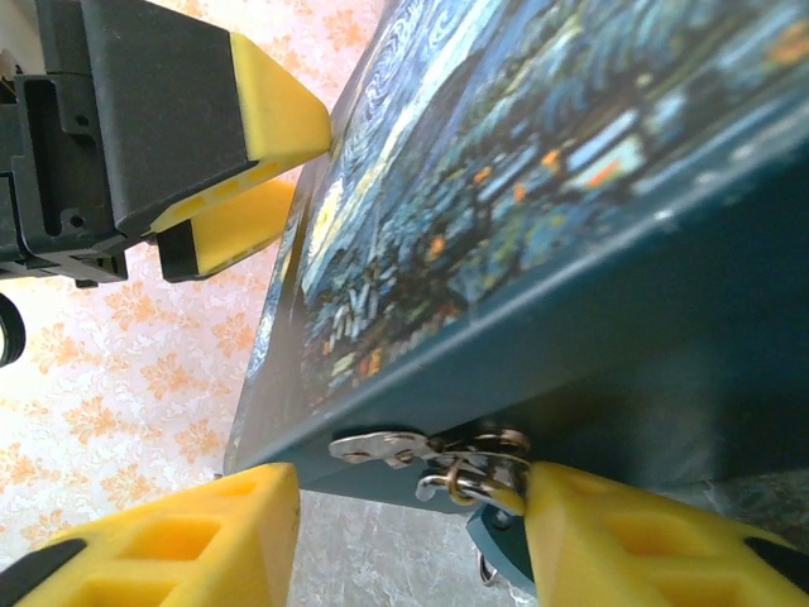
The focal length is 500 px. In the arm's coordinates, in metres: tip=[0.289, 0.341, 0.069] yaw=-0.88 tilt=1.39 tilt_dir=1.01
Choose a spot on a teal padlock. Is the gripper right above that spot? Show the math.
Teal padlock: pixel (499, 553)
Spot straight below the gripper: (411, 485)
Gap right in the image: about -0.010 m (measured in the arm's xy plane; from this camera angle, the point appears right of the landing spot)
Gap up in the image: about -0.006 m
Image right, in the arm's axes = (cos(yaw), sin(yaw)) = (cos(-0.88), sin(-0.88)) = (0.637, -0.771)
Image up, in the arm's axes = (-sin(yaw), cos(yaw)) = (0.771, 0.637)
Move = gap right * image right + gap up * image up = -0.010 * (0.637, -0.771) + (-0.006) * (0.771, 0.637) = (-0.011, 0.004) m
Goal = tip + move = (0.289, 0.341) + (-0.011, 0.004) = (0.278, 0.345) m
Distance to move = sqrt((-0.011)^2 + 0.004^2) = 0.012 m
Lined up (within 0.02 m)? 0.012 < 0.02, so yes
